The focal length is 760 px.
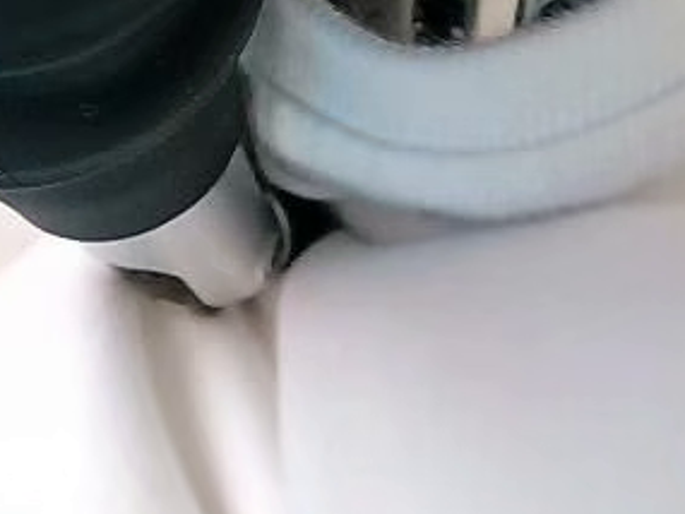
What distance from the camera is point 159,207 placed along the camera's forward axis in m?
0.07

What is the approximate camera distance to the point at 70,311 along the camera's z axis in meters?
0.09

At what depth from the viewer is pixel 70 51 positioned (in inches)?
2.17

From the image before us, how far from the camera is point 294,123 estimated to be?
0.08 m

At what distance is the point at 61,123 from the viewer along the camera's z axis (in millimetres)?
63

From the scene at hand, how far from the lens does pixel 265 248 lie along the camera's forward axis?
84 mm

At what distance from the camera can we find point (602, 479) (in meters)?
0.09
